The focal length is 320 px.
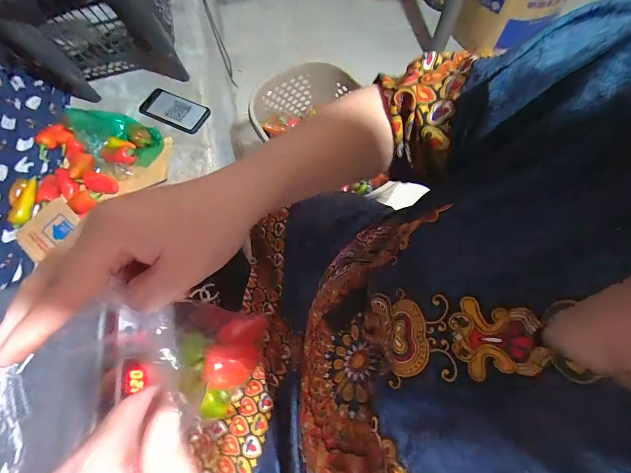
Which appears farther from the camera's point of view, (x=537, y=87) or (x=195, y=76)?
(x=195, y=76)

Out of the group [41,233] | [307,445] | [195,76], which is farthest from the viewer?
[195,76]

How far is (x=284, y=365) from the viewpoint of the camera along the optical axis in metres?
0.492

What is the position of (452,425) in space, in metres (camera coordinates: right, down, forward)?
(0.082, 0.113, 0.192)

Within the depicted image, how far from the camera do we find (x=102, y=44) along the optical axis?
2.398ft

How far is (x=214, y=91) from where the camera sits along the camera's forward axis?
1109 millimetres

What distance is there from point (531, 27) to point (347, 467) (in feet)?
4.875

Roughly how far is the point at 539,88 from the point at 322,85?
839 millimetres

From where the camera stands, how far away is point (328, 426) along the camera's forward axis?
296 millimetres

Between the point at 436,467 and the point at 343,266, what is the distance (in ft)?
0.743

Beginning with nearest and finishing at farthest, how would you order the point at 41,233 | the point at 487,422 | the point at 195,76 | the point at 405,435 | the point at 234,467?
the point at 487,422 → the point at 405,435 → the point at 234,467 → the point at 41,233 → the point at 195,76

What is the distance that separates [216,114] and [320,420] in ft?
3.508

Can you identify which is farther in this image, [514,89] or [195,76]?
[195,76]

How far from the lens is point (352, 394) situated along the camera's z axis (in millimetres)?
291

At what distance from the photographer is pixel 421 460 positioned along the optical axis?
0.633 ft

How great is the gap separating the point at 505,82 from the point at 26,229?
0.807 metres

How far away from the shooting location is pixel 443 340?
21.1cm

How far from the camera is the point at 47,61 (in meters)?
0.695

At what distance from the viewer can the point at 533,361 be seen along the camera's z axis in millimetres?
171

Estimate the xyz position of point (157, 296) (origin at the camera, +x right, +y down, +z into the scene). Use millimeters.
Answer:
(-88, 33, 177)

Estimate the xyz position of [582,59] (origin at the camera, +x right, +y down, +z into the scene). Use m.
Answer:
(0.151, -0.101, 0.182)

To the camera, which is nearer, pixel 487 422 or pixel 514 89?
pixel 487 422

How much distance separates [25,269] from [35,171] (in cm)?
24.9
